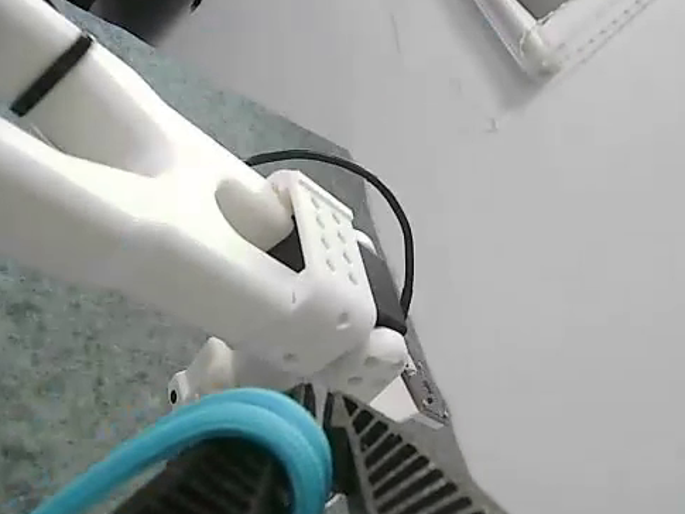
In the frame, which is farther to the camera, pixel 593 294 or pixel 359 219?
pixel 359 219

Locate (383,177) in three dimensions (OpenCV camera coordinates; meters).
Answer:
(0.049, -0.095, 0.761)

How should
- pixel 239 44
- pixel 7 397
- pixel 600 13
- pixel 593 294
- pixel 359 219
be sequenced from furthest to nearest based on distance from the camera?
pixel 239 44, pixel 359 219, pixel 593 294, pixel 7 397, pixel 600 13

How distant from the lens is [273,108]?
948 millimetres

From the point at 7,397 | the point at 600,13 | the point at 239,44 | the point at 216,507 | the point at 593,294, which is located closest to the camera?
the point at 216,507

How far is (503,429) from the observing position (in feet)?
1.90

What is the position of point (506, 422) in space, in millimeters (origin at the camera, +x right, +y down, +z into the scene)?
(152, 154, 578)

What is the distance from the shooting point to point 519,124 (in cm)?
64.9

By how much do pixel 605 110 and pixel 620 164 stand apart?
59mm

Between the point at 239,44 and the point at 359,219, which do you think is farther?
the point at 239,44

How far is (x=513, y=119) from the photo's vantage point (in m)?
0.66

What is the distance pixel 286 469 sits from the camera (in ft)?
0.35

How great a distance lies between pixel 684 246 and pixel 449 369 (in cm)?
24.3

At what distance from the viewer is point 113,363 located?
0.40 metres

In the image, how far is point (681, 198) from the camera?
520 mm

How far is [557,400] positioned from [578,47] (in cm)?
41.0

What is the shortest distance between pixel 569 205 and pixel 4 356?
0.47 m

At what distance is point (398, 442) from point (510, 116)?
601mm

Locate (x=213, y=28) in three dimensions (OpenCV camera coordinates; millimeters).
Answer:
(-220, -392, 1129)

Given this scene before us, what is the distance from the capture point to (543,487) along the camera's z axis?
1.771 feet

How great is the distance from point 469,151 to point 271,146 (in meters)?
0.21

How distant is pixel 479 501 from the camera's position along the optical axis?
91 millimetres

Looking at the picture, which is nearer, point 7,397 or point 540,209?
point 7,397
